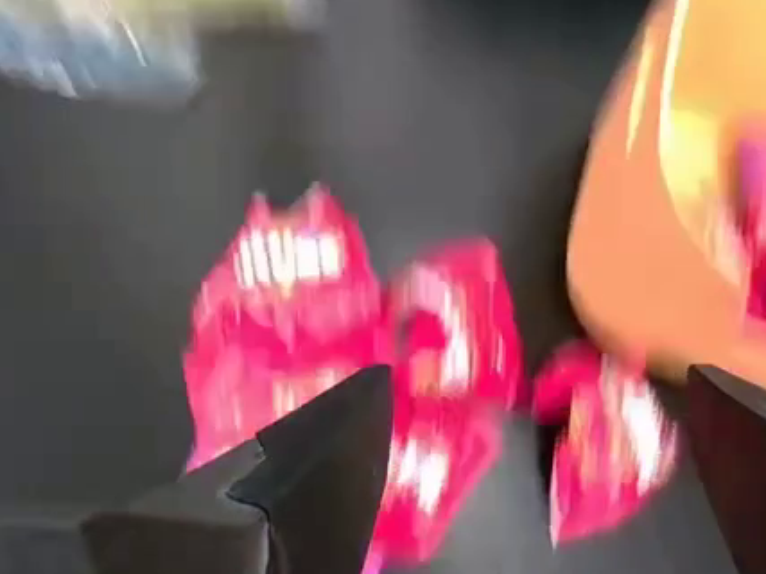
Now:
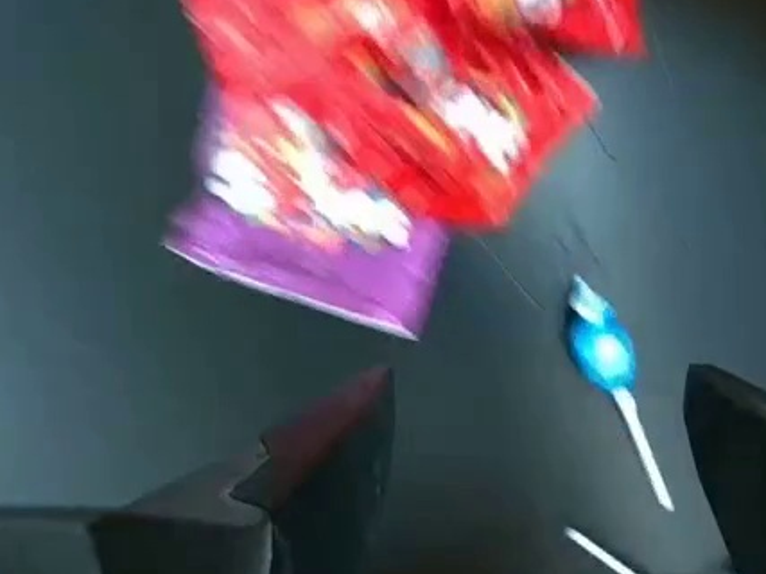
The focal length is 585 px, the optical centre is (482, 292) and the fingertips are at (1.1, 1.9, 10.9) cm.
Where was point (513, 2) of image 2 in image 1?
[437, 385]
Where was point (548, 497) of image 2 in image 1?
out of view
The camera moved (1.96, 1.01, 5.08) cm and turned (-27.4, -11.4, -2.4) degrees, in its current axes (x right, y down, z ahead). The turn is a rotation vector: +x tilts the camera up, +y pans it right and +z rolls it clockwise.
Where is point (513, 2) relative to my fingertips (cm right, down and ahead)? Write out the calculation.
Match in image 1: (437, 385)
Lens distortion: small
Without the rotation = (437, 385) rotated by (27.4, 11.4, 2.4) degrees = (559, 97)
Shift in y = 97 - 2 = 95 px
Pixels from centre = 97 - 292 = -195 px
Depth = (focal length × move down - pixels from centre × move ahead) / shift = (585 × 1.01 - (-195) × 5.08) / 95 = (590.85 - (-990.6)) / 95 = 1581.45 / 95 = 16.6 cm
Right of the camera = (x - centre x) × depth / focal length = (513 - 482) × 16.6 / 585 = 0.9 cm
Down from the camera = (y - centre y) × depth / focal length = (2 - 292) × 16.6 / 585 = -8.2 cm
From the fingertips = (right, down, depth) - fingertips = (0.9, -8.2, 16.6) - (1.1, 1.9, 10.9) = (-0.2, -10.1, 5.7) cm
Would the fingertips close on that exact spot? no
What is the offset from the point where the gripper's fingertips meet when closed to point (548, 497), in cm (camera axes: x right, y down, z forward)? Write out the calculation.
Match in image 1: out of view, so can't triangulate
Depth by eye ≈ 20.7 cm
Right of the camera = (x - centre x) × depth / focal length = (548 - 482) × 20.7 / 585 = 2.3 cm
Down from the camera = (y - centre y) × depth / focal length = (497 - 292) × 20.7 / 585 = 7.3 cm
From the fingertips = (right, down, depth) - fingertips = (2.3, 7.3, 20.7) - (1.1, 1.9, 10.9) = (1.2, 5.4, 9.8) cm
Would the fingertips close on that exact spot? no
